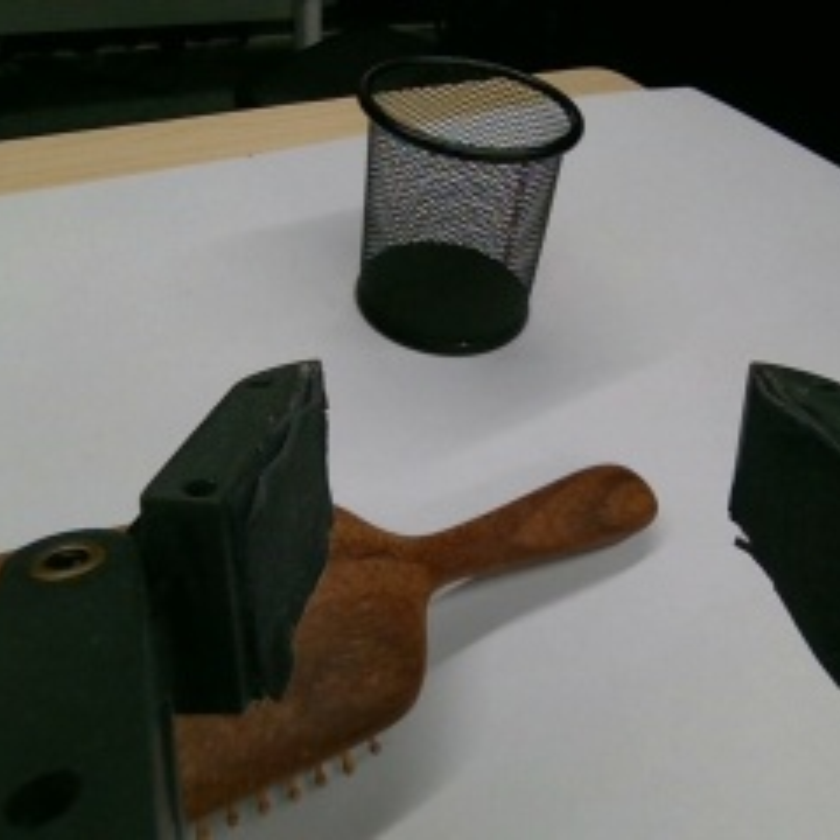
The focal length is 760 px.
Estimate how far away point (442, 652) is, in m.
0.238
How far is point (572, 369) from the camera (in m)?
0.347
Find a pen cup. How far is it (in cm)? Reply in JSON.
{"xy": [474, 124], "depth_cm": 33.9}
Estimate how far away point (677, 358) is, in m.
0.367
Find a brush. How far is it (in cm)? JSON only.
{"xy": [253, 754], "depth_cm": 17.5}
